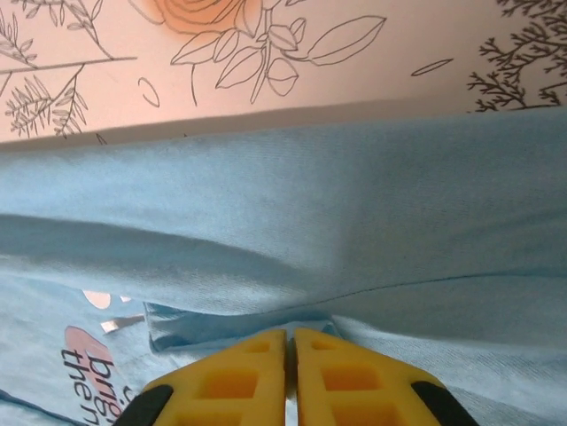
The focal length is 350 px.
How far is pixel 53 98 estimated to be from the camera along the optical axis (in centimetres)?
13.1

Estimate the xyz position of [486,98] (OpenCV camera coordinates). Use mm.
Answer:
(47, -27, 80)

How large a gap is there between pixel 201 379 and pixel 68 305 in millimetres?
138

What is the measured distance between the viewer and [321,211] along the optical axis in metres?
0.099

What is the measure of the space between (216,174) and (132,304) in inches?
3.08

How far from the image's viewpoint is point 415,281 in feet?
0.310

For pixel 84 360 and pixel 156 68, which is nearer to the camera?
pixel 156 68

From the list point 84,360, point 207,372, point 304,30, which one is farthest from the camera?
point 84,360

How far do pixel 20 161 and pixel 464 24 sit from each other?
0.530 feet

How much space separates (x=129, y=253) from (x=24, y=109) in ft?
0.249

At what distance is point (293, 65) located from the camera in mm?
93

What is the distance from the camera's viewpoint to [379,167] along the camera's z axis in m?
0.089

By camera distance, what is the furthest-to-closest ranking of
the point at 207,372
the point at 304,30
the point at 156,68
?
the point at 156,68 → the point at 304,30 → the point at 207,372

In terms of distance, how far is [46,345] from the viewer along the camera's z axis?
0.193 meters

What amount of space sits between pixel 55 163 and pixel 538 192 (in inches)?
6.11

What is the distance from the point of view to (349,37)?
0.283 ft

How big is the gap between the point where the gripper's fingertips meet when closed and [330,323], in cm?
1.7

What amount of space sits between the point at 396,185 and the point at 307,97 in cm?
3.4

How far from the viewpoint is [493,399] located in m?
0.094

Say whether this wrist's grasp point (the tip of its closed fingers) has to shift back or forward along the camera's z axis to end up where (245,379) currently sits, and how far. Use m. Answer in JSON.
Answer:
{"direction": "back", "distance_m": 0.022}

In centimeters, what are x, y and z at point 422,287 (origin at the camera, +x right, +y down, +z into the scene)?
(3.7, 2.0, 9.4)

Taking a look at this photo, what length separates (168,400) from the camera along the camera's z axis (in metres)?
0.059

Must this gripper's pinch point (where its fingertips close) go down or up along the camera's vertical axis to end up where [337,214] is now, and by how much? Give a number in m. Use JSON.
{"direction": "up", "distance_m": 0.035}

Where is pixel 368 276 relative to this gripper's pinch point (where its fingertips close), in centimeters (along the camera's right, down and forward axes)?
(2.2, -1.8, 0.5)

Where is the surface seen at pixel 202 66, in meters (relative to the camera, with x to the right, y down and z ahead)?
(-0.025, -0.044, 0.104)

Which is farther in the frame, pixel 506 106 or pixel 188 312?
pixel 188 312

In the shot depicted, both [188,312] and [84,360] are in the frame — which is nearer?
[188,312]
